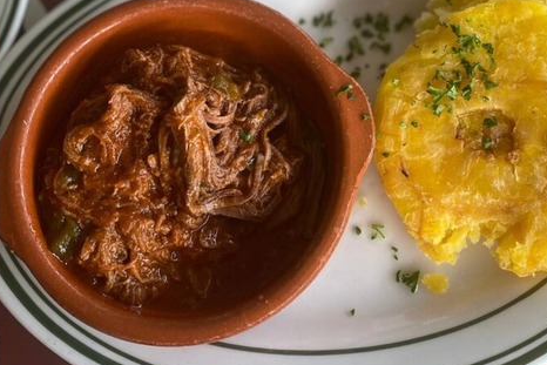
The physical width of the terracotta bowl located at <228, 44> comes out to 5 inches.
The camera sees the terracotta bowl located at <228, 44> at a depth of 18 inches.
The depth of the golden fried plantain slice located at <511, 136> is 18 inches.
